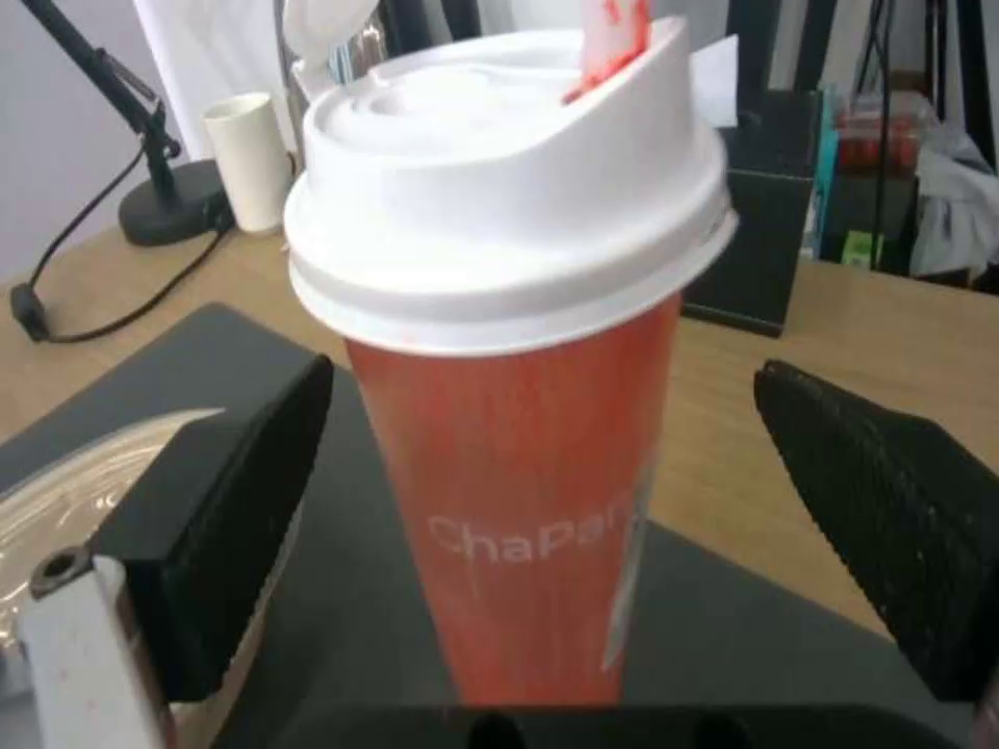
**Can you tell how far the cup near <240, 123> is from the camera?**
I'd estimate 49.5 centimetres.

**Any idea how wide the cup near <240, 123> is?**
About 6.6 centimetres, judging by the image.

